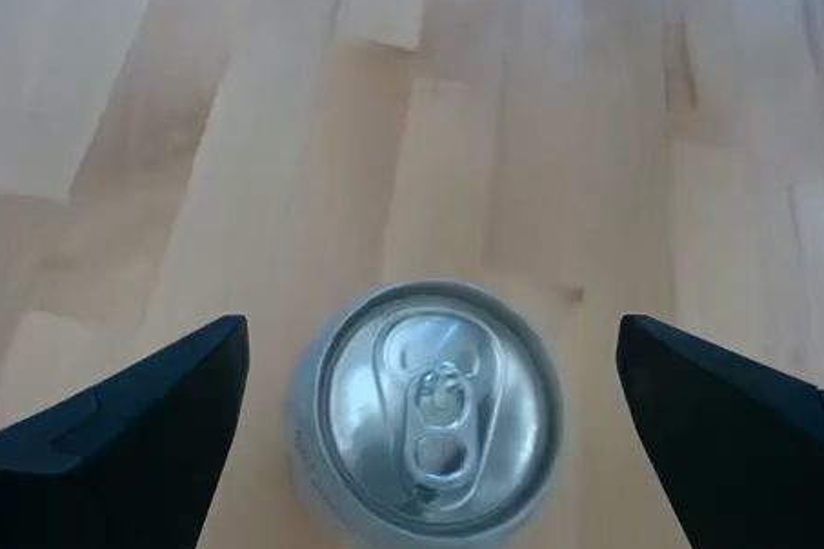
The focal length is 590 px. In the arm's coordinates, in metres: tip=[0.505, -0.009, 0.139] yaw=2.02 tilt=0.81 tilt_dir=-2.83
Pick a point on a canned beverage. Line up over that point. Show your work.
Canned beverage: pixel (426, 395)
Spot straight below the gripper: (350, 433)
Gap right in the picture ≈ 0.030 m
Gap up in the picture ≈ 0.014 m
Picture right, in the arm's axes = (cos(yaw), sin(yaw)) = (cos(2.02), sin(2.02)) = (-0.434, 0.901)
Picture up, in the arm's axes = (-sin(yaw), cos(yaw)) = (-0.901, -0.434)
Move = gap right × picture right + gap up × picture up = 0.030 × (-0.434, 0.901) + 0.014 × (-0.901, -0.434) = (-0.026, 0.021) m
Goal = tip + move = (0.505, -0.009) + (-0.026, 0.021) = (0.479, 0.012) m
Length of the move = √((-0.026)² + 0.021²) = 0.033 m
Lined up before moving (within 0.02 m)? 0.033 ≥ 0.02, so no
